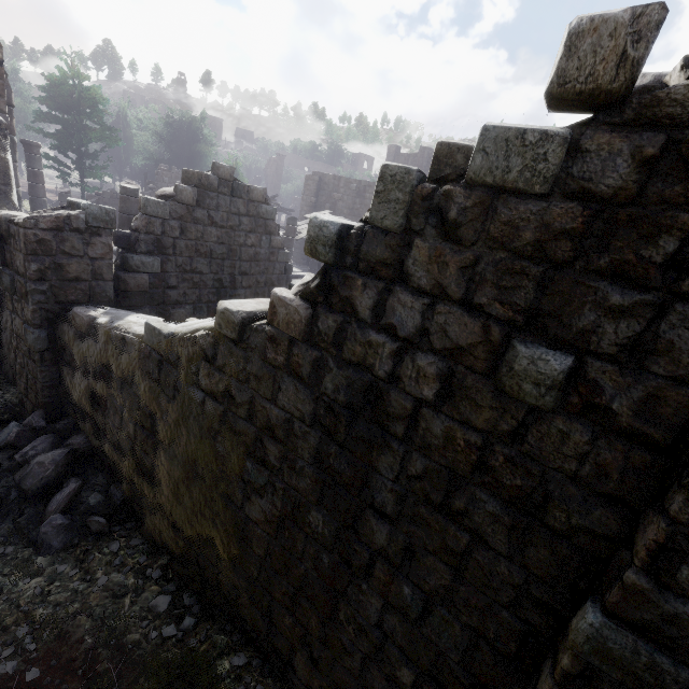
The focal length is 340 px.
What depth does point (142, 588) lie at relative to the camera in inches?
201

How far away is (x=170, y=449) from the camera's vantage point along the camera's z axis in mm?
4984

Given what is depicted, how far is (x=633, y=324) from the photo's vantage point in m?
1.95

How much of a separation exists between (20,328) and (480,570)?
27.8 feet

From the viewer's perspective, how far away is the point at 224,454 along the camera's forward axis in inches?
173

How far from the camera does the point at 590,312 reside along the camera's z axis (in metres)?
2.05

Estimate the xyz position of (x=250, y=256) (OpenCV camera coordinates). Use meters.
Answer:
(-2.80, -2.61, 10.25)

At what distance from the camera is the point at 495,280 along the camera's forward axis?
2.31 meters

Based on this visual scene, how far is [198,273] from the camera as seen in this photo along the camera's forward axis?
9.02m

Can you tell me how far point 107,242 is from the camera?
665cm

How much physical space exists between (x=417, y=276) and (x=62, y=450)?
22.9ft

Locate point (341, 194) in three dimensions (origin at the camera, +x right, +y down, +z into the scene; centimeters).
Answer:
(-19, -1084, 2486)

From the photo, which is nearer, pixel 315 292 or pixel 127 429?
pixel 315 292

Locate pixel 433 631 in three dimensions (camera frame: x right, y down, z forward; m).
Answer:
(0.79, 2.57, 3.08)

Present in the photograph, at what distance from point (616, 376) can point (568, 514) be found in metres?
0.99

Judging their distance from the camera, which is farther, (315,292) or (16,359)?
(16,359)

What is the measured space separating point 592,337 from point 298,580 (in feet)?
13.0

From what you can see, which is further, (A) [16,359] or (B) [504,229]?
(A) [16,359]

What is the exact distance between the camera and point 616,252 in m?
1.94

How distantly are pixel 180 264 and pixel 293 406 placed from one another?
656 cm

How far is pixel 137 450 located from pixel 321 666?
3915mm

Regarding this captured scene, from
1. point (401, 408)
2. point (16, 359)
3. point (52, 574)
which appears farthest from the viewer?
point (16, 359)

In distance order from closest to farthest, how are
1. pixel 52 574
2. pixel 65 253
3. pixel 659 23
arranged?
1. pixel 659 23
2. pixel 52 574
3. pixel 65 253
